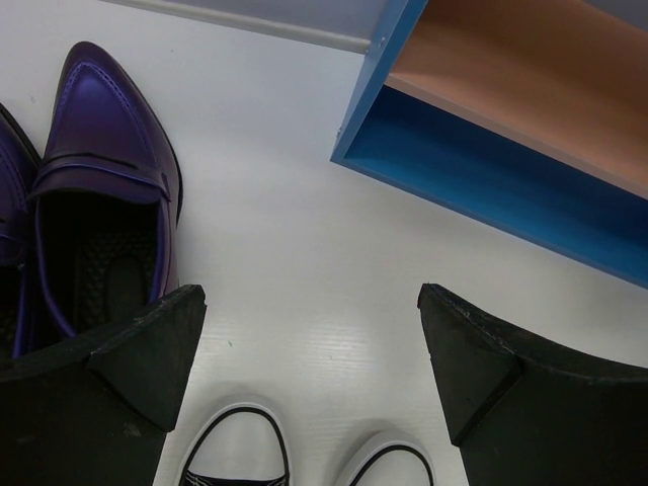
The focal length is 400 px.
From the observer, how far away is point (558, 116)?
1.098ft

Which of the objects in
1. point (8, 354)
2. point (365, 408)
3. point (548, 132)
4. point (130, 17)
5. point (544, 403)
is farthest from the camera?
point (130, 17)

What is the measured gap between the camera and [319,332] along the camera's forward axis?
0.37m

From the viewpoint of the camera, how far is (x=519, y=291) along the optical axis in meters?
0.44

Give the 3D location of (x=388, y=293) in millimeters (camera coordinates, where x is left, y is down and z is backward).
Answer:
(-62, 45, -400)

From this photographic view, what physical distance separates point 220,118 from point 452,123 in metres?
0.27

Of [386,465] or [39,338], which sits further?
[386,465]

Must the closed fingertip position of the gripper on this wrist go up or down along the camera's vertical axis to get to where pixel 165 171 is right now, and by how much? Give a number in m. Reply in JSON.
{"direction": "up", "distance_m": 0.082}

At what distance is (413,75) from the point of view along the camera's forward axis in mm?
308

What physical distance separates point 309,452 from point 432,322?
0.829ft

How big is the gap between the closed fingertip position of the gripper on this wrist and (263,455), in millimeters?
198

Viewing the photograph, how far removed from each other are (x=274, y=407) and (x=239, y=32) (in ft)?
1.34

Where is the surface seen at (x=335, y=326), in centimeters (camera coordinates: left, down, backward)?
(-0.8, 7.4, -37.5)

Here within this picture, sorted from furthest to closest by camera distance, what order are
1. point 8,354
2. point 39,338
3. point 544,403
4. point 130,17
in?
point 130,17
point 8,354
point 39,338
point 544,403

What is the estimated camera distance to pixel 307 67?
46.5cm

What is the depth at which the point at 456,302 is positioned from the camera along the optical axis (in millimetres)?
118

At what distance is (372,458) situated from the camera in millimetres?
315

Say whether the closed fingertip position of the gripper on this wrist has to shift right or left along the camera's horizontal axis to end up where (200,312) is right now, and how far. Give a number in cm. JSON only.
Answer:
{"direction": "left", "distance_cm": 4.2}

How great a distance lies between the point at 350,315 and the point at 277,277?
79 millimetres

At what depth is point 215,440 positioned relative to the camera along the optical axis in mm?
288

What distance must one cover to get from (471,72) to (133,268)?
319 mm

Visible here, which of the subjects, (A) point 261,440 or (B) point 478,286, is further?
(B) point 478,286

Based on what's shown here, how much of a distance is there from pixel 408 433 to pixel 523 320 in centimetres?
18.3

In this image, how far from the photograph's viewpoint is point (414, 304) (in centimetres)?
40.3

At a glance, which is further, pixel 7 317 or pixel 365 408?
pixel 365 408

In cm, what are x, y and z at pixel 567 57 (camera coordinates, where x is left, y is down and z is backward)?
(-22.2, -17.6, -36.1)

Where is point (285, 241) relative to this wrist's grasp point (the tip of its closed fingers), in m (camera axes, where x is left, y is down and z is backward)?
(0.035, -0.023, -0.241)
